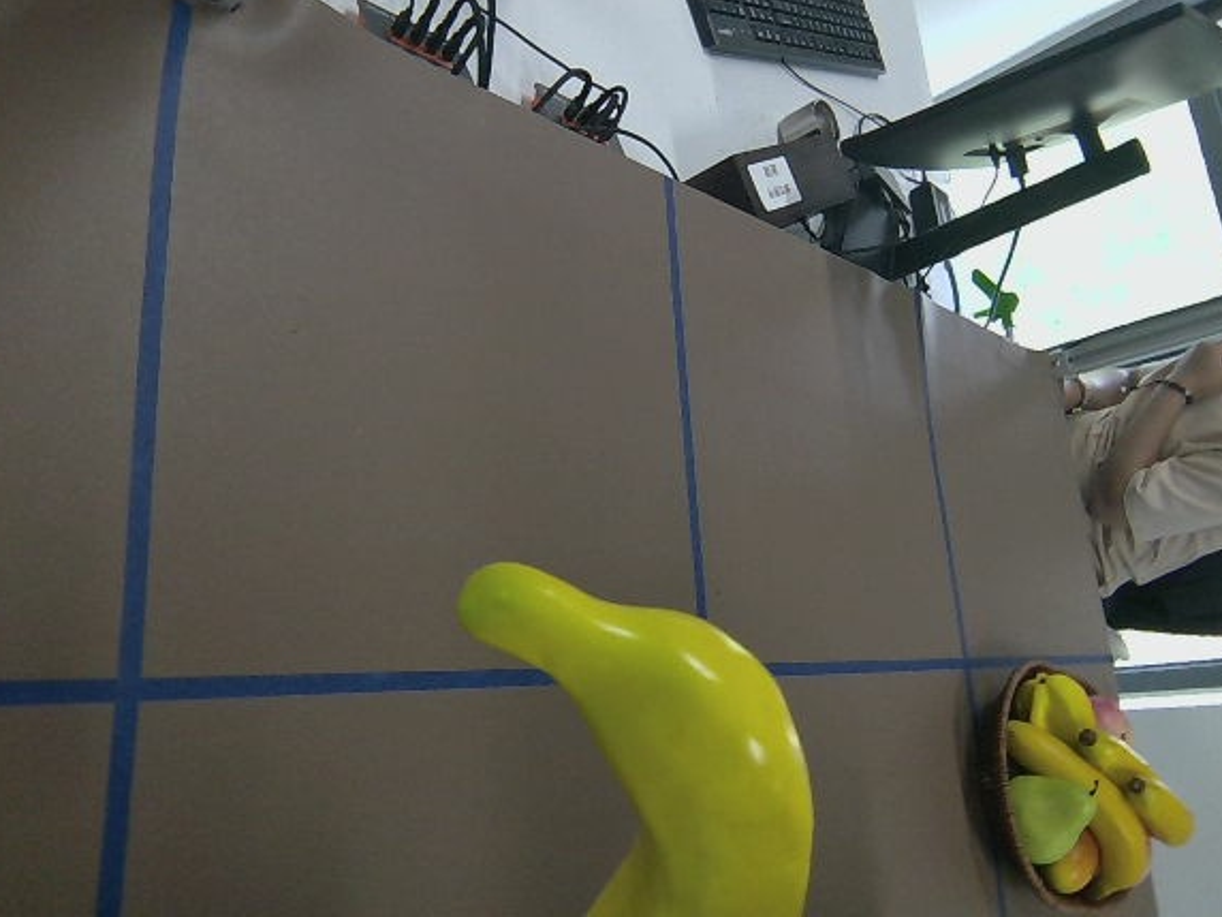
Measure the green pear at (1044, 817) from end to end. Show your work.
Real size ≈ 7.5 cm
Opposite edges: (1016, 823), (1096, 807)
Apparent size = √((1096 − 1016)² + (823 − 807)²) = 82 px
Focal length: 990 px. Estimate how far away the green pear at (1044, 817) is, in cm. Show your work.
Distance = focal length × real size / apparent size = 990 × 7.5 / 82 = 90.5 cm
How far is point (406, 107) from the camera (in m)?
0.635
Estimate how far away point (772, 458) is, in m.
0.867
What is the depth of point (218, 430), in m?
0.497
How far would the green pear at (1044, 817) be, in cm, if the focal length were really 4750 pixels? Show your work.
Distance = focal length × real size / apparent size = 4750 × 7.5 / 82 = 434.5 cm
